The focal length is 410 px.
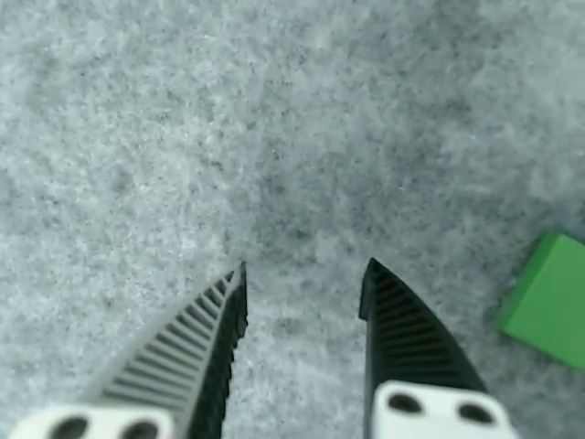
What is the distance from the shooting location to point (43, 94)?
128 millimetres

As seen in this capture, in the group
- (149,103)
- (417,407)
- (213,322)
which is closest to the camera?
(417,407)

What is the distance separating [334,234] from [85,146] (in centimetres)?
8.3

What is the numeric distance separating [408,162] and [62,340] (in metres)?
0.128

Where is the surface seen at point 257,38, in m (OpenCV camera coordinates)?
(-0.010, -0.055, 0.124)

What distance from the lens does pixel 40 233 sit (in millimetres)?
135

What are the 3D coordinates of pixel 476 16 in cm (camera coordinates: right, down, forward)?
(5.5, -6.1, 12.2)

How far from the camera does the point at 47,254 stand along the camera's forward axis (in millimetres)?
136

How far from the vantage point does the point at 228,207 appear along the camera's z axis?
131 millimetres

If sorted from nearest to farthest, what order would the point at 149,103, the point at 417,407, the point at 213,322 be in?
the point at 417,407 < the point at 213,322 < the point at 149,103

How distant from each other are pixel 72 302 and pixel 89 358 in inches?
0.79

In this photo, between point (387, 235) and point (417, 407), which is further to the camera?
point (387, 235)

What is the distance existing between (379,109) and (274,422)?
109 millimetres

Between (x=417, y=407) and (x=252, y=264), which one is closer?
(x=417, y=407)

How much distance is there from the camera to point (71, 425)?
0.226 feet

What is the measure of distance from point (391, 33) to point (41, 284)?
0.137 m

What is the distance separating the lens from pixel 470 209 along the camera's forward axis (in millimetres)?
129

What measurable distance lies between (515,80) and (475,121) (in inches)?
0.64

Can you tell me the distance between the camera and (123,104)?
0.128 meters

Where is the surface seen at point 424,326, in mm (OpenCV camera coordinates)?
(32, 25, 100)

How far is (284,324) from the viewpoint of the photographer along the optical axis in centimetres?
13.7

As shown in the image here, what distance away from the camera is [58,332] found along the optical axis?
0.139 meters
